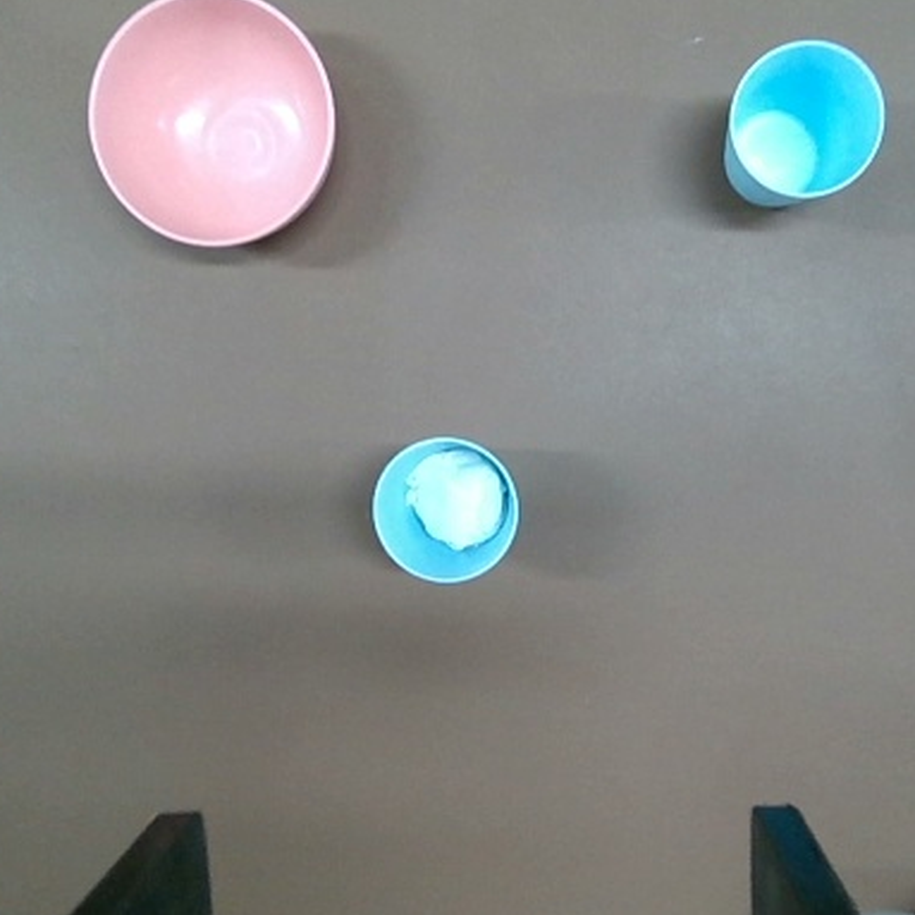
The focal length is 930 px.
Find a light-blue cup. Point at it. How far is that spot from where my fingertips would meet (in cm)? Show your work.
Where the fingertips would meet: pixel (482, 820), depth ≈ 16.4 cm
Light-blue cup: pixel (806, 111), depth ≈ 51.6 cm
Forward = object depth - fingertip depth = 51.6 - 16.4 = 35.2 cm
Right of the fingertips ≈ 15.8 cm
Down from the fingertips ≈ -26.9 cm
Straight-line distance = √(forward² + right² + down²) = √(35.2² + 15.8² + (-26.9)²) = 47.0 cm
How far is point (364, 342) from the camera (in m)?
0.559
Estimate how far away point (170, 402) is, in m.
0.567
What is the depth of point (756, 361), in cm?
55.1
